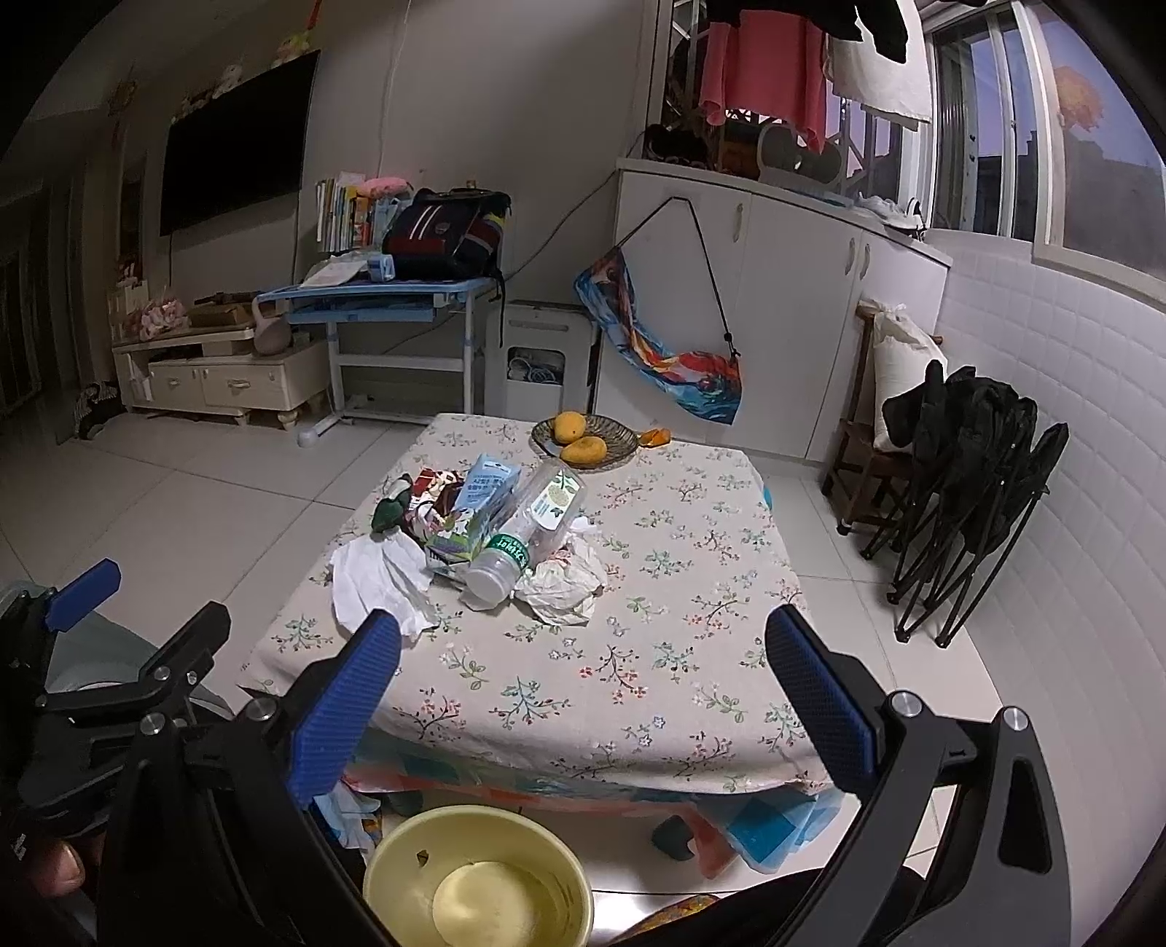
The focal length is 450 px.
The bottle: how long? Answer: 15.5 centimetres
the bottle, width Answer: 4.8 centimetres
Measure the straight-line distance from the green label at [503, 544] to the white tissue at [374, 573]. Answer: 12.8 centimetres
